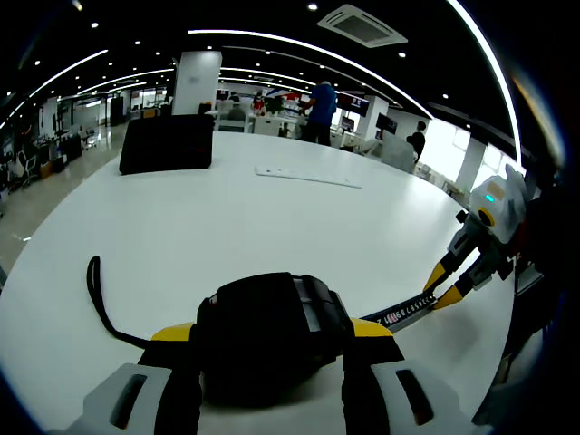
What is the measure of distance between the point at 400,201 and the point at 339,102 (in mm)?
3618

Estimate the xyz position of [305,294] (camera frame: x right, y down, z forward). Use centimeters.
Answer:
(1.1, 2.7, 7.6)

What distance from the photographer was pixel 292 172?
46.3cm

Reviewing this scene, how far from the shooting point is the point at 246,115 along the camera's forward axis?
7.883ft

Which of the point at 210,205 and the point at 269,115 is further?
the point at 269,115

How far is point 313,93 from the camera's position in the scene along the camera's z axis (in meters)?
2.288

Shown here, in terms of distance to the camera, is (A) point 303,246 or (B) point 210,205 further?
(B) point 210,205

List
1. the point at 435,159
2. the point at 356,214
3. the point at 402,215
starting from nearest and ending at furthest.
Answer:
the point at 356,214 < the point at 402,215 < the point at 435,159

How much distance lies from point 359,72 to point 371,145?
3232 millimetres

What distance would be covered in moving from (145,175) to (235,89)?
6872 mm

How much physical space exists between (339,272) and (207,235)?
0.533 feet

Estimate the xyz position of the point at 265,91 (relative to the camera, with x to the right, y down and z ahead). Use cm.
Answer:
(-47.9, -468.2, 530.9)

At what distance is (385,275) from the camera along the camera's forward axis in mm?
224

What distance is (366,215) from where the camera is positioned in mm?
357

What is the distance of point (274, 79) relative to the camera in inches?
202.03

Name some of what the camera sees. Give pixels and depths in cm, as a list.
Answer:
- case [271,331]: 6.2 cm

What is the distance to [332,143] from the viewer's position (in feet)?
10.033

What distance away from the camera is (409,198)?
565mm
